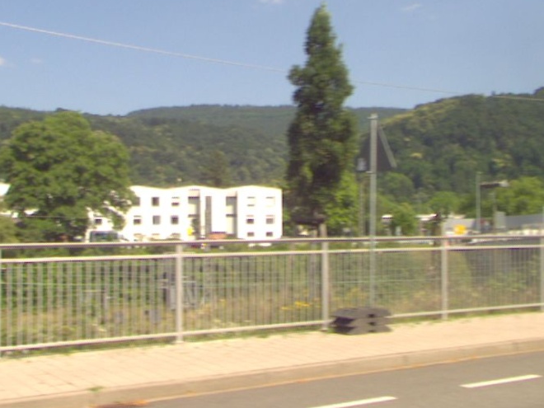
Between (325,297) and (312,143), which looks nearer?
(325,297)

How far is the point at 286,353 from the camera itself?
9.83 m

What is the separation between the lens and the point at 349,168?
1388 centimetres

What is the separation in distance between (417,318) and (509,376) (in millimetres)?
4319

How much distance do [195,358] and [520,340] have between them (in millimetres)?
4778

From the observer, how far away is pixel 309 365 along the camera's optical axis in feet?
30.2

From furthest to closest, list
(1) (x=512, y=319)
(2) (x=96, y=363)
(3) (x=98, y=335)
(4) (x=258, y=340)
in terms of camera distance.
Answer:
1. (1) (x=512, y=319)
2. (4) (x=258, y=340)
3. (3) (x=98, y=335)
4. (2) (x=96, y=363)

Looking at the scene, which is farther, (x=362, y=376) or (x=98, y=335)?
(x=98, y=335)

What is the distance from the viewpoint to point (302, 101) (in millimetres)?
14260

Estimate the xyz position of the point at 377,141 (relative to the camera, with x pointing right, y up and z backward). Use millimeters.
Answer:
(1477, 855, -11869)

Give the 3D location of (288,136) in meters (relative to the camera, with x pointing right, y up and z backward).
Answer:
(0.25, 1.14, -14.37)

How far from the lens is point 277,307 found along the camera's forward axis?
13.4 m

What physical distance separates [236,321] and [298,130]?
3.37 metres

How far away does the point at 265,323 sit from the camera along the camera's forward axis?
12.2m

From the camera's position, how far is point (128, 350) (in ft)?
32.8

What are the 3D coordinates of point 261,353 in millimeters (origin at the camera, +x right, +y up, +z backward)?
(-141, -1744, -9843)

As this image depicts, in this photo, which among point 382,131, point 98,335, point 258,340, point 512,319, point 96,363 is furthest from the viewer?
point 512,319

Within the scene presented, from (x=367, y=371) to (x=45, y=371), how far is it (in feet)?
12.1

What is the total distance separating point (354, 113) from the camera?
14.3 metres

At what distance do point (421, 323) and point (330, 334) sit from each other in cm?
227

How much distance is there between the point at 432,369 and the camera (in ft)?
31.4

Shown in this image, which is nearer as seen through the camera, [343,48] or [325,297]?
[325,297]

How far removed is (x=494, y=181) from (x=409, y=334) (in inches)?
1205
